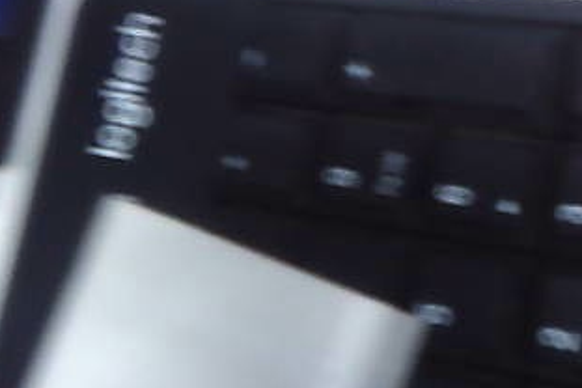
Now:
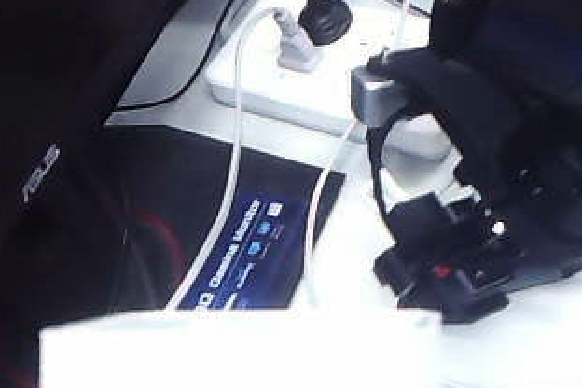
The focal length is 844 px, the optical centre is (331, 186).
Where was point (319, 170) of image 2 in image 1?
out of view
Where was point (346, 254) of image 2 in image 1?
out of view
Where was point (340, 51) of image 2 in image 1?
out of view
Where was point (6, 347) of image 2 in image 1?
out of view
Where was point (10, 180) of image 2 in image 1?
out of view
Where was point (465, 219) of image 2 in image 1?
out of view
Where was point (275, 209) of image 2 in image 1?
out of view
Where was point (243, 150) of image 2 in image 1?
out of view
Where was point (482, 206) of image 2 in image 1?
out of view
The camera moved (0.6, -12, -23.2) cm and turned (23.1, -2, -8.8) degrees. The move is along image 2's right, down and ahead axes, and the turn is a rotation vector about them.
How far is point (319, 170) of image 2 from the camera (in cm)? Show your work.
Match in image 1: out of view, so can't triangulate
Estimated depth ≈ 53.0 cm
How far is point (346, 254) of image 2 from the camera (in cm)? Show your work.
Match in image 1: out of view, so can't triangulate
Estimated depth ≈ 49.3 cm
